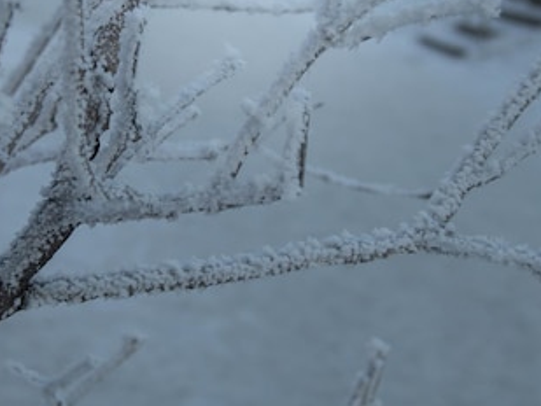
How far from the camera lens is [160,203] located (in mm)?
1311

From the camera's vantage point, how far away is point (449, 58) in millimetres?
13785

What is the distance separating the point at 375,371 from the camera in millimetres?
2039

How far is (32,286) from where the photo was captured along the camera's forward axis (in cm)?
139

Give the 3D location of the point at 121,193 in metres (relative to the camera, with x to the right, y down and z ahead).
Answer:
(-0.18, -0.01, 1.35)

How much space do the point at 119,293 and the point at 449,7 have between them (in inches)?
20.6

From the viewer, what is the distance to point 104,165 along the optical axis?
138 cm

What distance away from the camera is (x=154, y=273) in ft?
4.61

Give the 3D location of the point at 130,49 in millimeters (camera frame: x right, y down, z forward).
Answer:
(-171, -187, 1360)

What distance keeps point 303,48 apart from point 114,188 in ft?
0.93

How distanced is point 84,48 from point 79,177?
165 mm

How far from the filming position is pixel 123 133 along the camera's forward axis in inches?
54.8

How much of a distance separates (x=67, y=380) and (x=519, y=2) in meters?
13.5

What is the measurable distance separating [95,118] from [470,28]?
533 inches

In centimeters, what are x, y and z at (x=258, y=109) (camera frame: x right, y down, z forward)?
(-1, -11, 130)

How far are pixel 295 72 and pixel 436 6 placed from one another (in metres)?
0.18

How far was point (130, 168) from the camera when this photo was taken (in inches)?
335

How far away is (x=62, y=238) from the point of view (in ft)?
4.52
